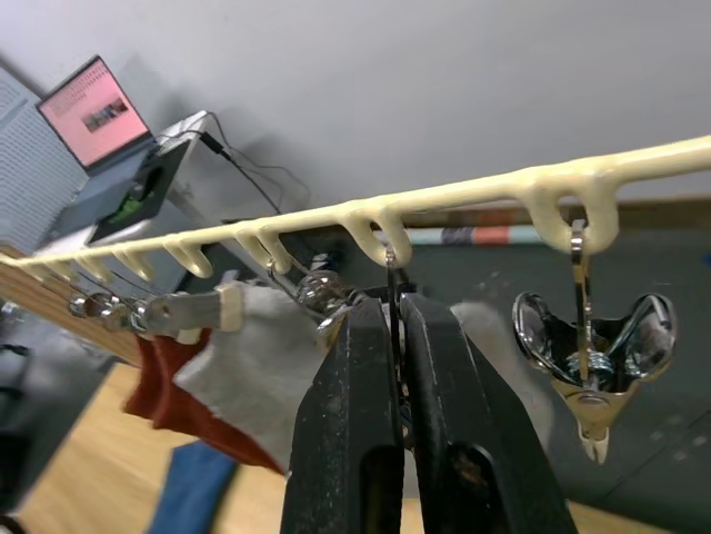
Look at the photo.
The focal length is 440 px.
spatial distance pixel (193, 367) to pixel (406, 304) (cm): 15.1
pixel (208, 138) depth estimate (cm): 109.7
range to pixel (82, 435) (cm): 62.8
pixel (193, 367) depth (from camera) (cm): 20.9
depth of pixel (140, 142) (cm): 119.3
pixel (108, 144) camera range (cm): 123.7
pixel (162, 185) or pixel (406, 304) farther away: pixel (162, 185)
